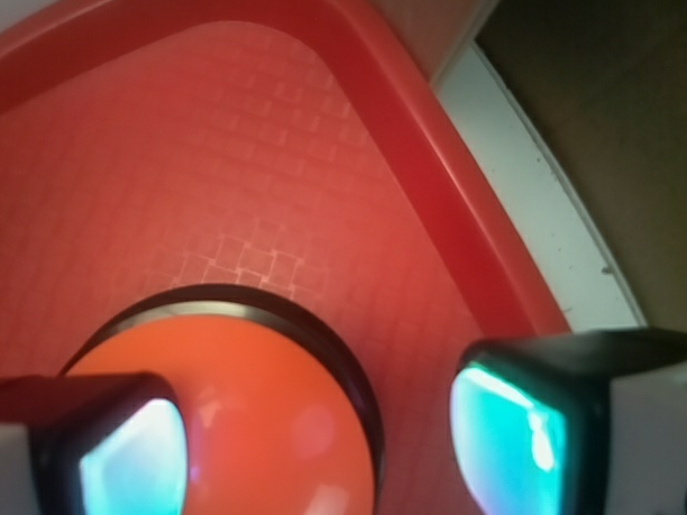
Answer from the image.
So how far away from us is the spot at column 446, row 192 in this picture?
(A) 7.2 centimetres
(B) 10.7 centimetres
=> (B) 10.7 centimetres
How far does the camera sit from the spot at column 218, row 405?
(A) 4.6 centimetres
(B) 6.9 centimetres
(C) 3.0 centimetres
(D) 10.5 centimetres
=> (B) 6.9 centimetres
camera to the spot at column 356, row 286 distance pls
(A) 11.3 centimetres
(B) 5.4 centimetres
(C) 2.6 centimetres
(D) 1.3 centimetres
=> (A) 11.3 centimetres
